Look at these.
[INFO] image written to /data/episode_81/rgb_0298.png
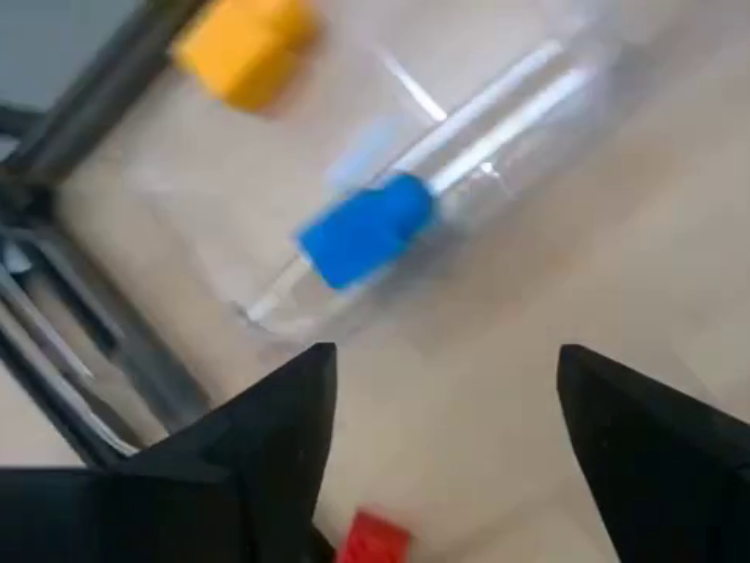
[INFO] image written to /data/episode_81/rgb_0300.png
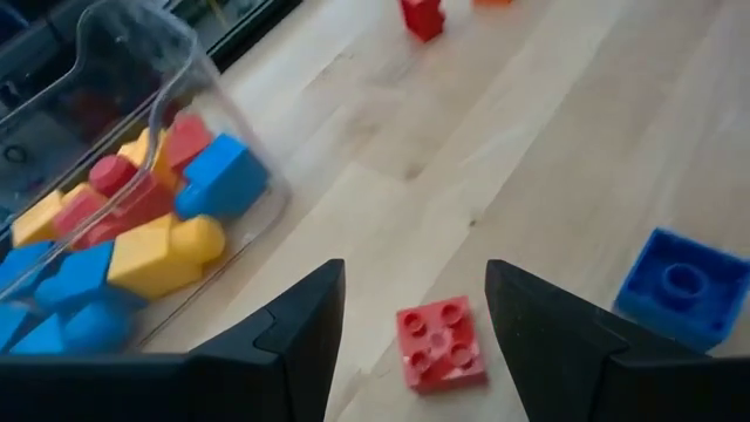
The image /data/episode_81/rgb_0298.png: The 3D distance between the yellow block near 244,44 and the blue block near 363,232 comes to 3.7 inches.
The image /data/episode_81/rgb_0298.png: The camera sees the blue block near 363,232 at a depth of 8.5 inches.
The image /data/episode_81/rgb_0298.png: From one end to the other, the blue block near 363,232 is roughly 2.4 inches.
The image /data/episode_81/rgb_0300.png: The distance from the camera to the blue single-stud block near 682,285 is 5.6 inches.
